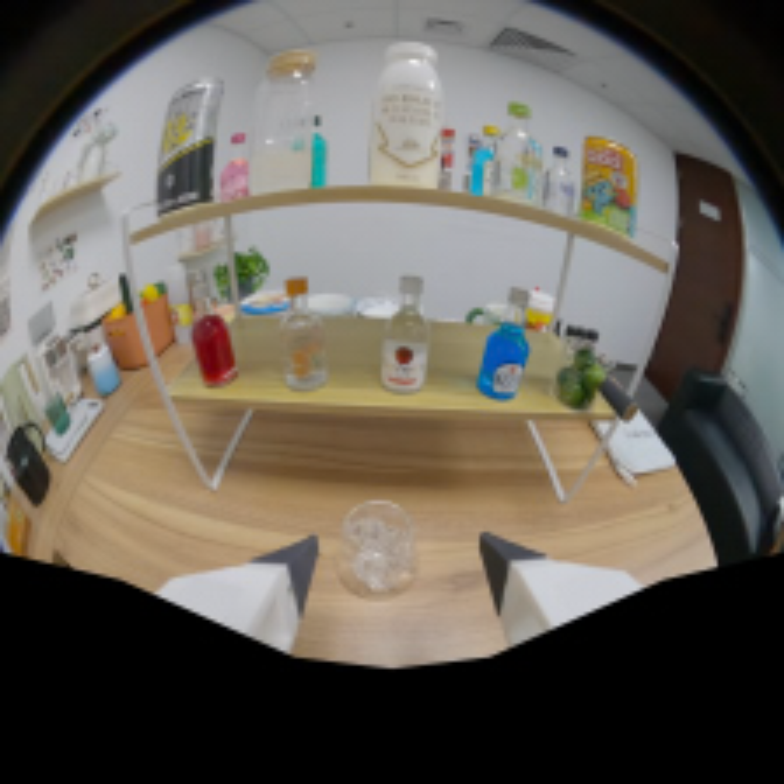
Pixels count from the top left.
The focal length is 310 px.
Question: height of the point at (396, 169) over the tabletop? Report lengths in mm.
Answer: Relative to the tabletop, the height of the point at (396, 169) is 344 mm.

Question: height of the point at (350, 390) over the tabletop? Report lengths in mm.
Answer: Measured up from the tabletop, the point at (350, 390) is at 161 mm.

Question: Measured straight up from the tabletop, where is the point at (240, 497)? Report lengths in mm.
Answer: Measured up from the tabletop, the point at (240, 497) is at 0 mm.

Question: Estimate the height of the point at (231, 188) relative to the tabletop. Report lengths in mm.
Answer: The point at (231, 188) is 352 mm above the tabletop.

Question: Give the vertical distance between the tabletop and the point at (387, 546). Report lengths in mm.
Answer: Relative to the tabletop, the height of the point at (387, 546) is 39 mm.

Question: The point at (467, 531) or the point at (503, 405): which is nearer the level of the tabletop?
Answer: Of the point at (467, 531) and the point at (503, 405), the point at (467, 531) is lower.

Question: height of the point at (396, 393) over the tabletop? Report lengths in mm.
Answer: The point at (396, 393) is 161 mm above the tabletop.

